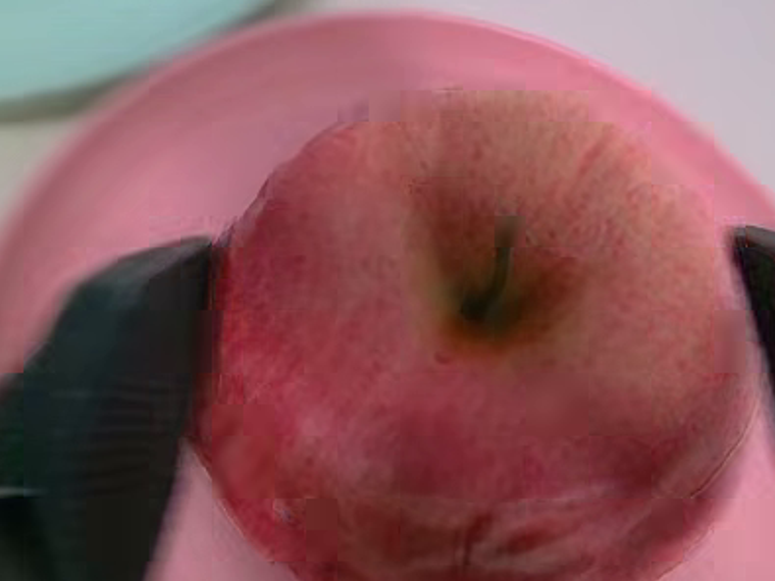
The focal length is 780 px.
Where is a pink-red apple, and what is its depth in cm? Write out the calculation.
Position in the image: (481, 401)
Edge pixels: (219, 331), (754, 405)
Apparent size = √((754 - 219)² + (405 - 331)²) = 540 px
True size ≈ 6.4 cm
Distance = focal length · true size / apparent size = 780 · 6.4 / 540 = 9.2 cm
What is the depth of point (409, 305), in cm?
9.0
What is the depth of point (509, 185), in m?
0.10
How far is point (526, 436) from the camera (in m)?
0.08
